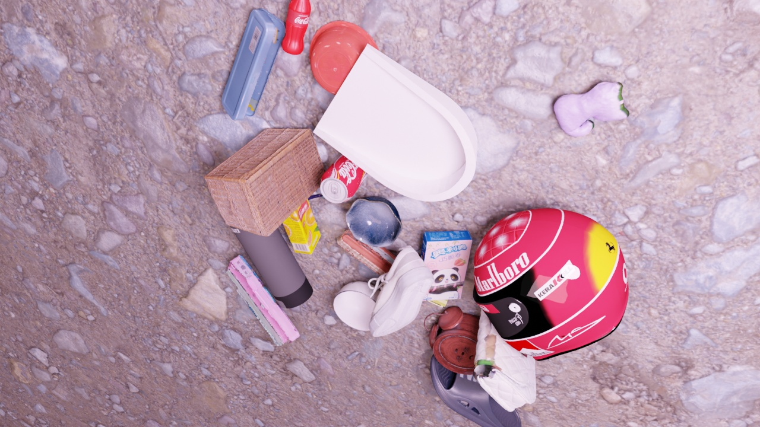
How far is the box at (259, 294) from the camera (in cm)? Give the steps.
Edge pixels: (233, 258), (292, 341)
Real size ≈ 23.9 cm
Size in the image = sqrt((292 - 233)^2 + (341 - 258)^2) = 102 px
Focal length ≈ 540 px
Distance = focal length * real size / size in the image = 540 * 23.9 / 102 = 126.5 cm
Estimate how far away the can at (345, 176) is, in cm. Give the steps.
Edge pixels: (354, 163), (325, 199)
Real size ≈ 8.3 cm
Size in the image = sqrt((354 - 325)^2 + (199 - 163)^2) = 46 px
Distance = focal length * real size / size in the image = 540 * 8.3 / 46 = 97.4 cm
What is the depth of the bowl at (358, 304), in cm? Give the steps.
Edge pixels: (357, 281), (357, 330)
Real size ≈ 10.6 cm
Size in the image = 330 - 281 = 49 px
Distance = focal length * real size / size in the image = 540 * 10.6 / 49 = 116.8 cm
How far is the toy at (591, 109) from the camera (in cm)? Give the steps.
Edge pixels: (557, 120), (623, 98)
Real size ≈ 10.2 cm
Size in the image = sqrt((623 - 557)^2 + (120 - 98)^2) = 70 px
Distance = focal length * real size / size in the image = 540 * 10.2 / 70 = 78.7 cm
